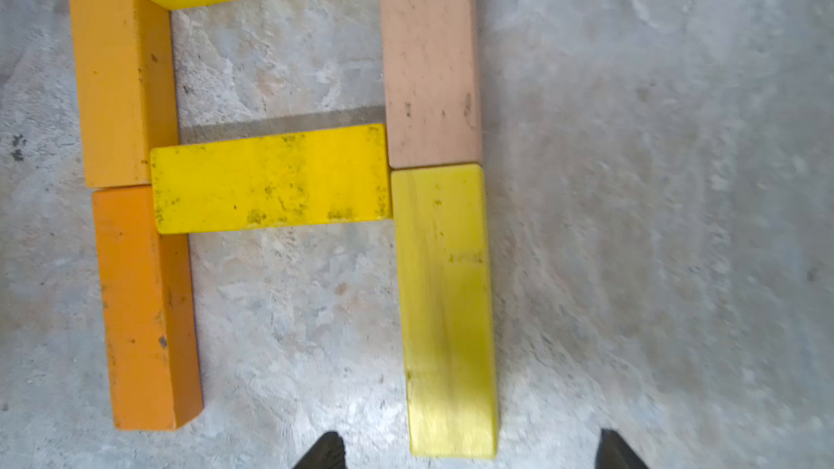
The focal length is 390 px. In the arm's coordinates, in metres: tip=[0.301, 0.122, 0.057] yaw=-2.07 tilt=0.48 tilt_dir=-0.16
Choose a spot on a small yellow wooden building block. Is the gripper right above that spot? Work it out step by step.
Small yellow wooden building block: at (303, 179)
Going straight down, the gripper lands at: (482, 394)
Offset right in the picture ~ -0.064 m
Offset up in the picture ~ 0.065 m
Picture right, in the arm's axes = (cos(yaw), sin(yaw)) = (cos(-2.07), sin(-2.07)) = (-0.479, -0.878)
Picture up, in the arm's axes = (-sin(yaw), cos(yaw)) = (0.878, -0.479)
Move = offset right * picture right + offset up * picture up = -0.064 * (-0.479, -0.878) + 0.065 * (0.878, -0.479) = (0.088, 0.025) m
Goal = tip + move = (0.301, 0.122) + (0.088, 0.025) = (0.389, 0.147) m
Length of the move = sqrt(0.088**2 + 0.025**2) = 0.091 m
Lined up (within 0.02 m)? 0.091 >= 0.02, so no
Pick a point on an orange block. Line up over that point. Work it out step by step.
Orange block: at (142, 258)
Going straight down, the gripper lands at: (482, 394)
Offset right in the picture ~ -0.131 m
Offset up in the picture ~ 0.038 m
Picture right, in the arm's axes = (cos(yaw), sin(yaw)) = (cos(-2.07), sin(-2.07)) = (-0.479, -0.878)
Picture up, in the arm's axes = (-sin(yaw), cos(yaw)) = (0.878, -0.479)
Move = offset right * picture right + offset up * picture up = -0.131 * (-0.479, -0.878) + 0.038 * (0.878, -0.479) = (0.096, 0.097) m
Goal = tip + move = (0.301, 0.122) + (0.096, 0.097) = (0.397, 0.219) m
Length of the move = sqrt(0.096**2 + 0.097**2) = 0.136 m
Lined up before moving (within 0.02 m)? 0.136 >= 0.02, so no
